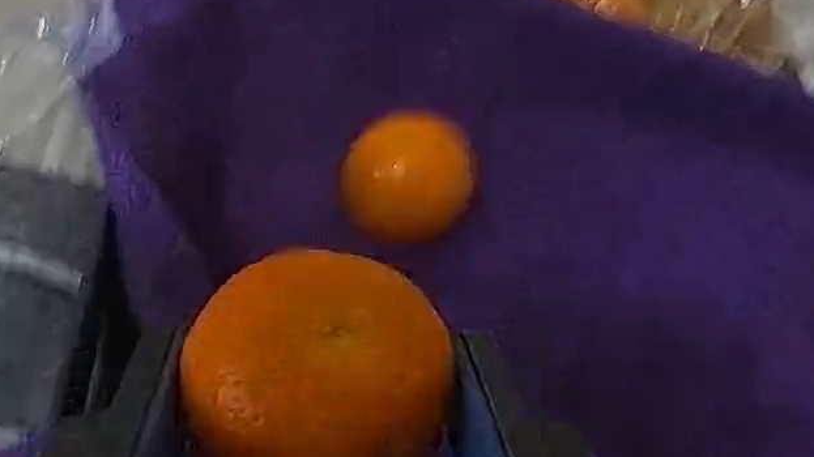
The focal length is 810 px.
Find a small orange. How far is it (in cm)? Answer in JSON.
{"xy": [409, 175], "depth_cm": 18.4}
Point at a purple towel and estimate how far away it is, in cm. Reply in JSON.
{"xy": [657, 156], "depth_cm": 25.4}
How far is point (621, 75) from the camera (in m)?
0.25
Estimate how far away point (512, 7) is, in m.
0.24
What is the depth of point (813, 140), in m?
0.26
